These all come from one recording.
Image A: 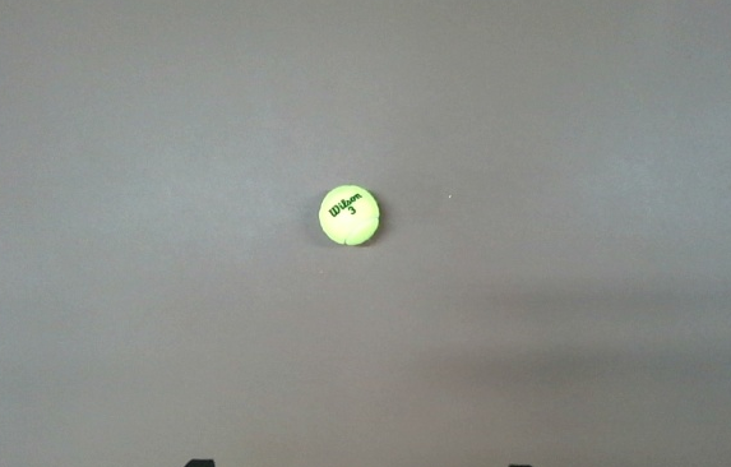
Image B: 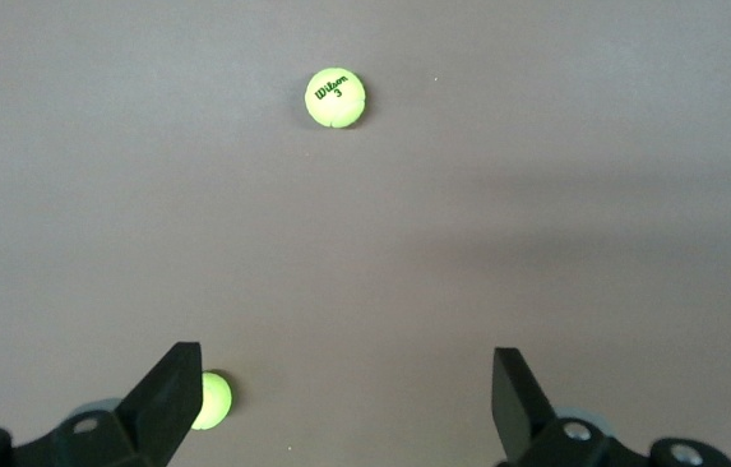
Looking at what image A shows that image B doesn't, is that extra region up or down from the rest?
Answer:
up
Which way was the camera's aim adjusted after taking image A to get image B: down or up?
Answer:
down
